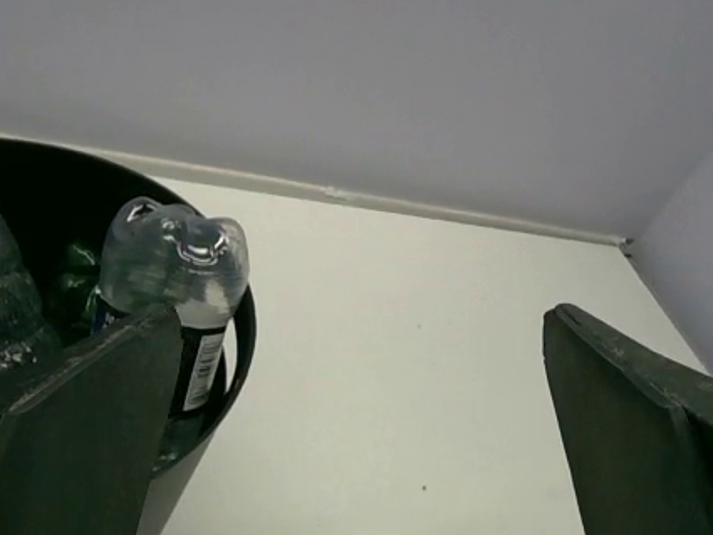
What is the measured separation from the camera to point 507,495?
0.603m

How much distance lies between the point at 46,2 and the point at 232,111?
211 millimetres

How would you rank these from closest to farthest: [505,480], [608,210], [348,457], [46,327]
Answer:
[46,327], [348,457], [505,480], [608,210]

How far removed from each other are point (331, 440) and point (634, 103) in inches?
24.49

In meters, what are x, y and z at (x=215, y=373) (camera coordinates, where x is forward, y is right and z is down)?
(0.297, -0.062, 0.047)

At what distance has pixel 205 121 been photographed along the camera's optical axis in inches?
29.32

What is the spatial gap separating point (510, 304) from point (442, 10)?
363mm

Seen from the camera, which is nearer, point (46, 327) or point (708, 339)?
point (46, 327)

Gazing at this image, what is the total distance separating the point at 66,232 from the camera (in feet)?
1.162

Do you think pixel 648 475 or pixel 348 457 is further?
pixel 348 457

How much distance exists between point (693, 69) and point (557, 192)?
0.246 meters

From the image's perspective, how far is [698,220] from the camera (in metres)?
0.990

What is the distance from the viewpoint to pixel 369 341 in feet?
2.228

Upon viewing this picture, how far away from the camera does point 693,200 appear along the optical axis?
100.1 cm

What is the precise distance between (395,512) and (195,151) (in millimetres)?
463

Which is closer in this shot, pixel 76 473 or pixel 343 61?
pixel 76 473

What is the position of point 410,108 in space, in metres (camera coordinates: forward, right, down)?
(0.794, 0.066, -0.195)

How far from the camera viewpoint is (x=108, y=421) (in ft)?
0.373

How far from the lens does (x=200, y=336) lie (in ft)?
0.910

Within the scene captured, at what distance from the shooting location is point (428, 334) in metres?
0.722

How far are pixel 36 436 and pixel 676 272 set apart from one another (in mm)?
1081

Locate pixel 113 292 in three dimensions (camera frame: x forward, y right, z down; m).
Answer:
(0.274, -0.099, 0.010)

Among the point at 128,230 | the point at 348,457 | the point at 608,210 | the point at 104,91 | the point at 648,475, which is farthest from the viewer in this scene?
the point at 608,210
